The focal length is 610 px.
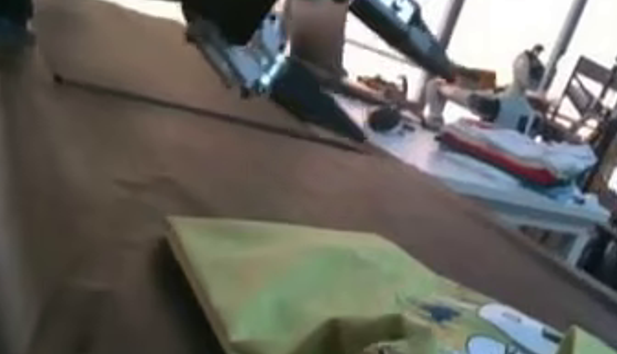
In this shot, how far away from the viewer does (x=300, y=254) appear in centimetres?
37.8

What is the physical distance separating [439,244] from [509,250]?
4.31 inches

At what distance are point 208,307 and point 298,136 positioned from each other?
570mm

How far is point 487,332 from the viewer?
32.0 centimetres

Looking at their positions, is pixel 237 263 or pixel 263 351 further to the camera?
pixel 237 263

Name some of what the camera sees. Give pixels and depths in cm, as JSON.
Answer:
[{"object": "shirt", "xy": [313, 296], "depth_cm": 33.6}]

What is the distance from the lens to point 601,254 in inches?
71.22

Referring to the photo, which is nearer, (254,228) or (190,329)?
(190,329)

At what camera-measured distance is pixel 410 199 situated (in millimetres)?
746

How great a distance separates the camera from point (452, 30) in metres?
4.85

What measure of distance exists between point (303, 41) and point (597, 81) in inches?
162.79

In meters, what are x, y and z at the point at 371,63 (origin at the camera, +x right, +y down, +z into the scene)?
(0.481, -0.843, 4.570)

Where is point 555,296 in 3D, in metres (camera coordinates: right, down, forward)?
(0.237, 0.114, 0.558)

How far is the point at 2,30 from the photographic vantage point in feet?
3.05

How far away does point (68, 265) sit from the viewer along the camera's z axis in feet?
1.11

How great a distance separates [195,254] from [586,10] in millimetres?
5793

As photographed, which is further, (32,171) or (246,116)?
(246,116)

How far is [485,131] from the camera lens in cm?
128.5
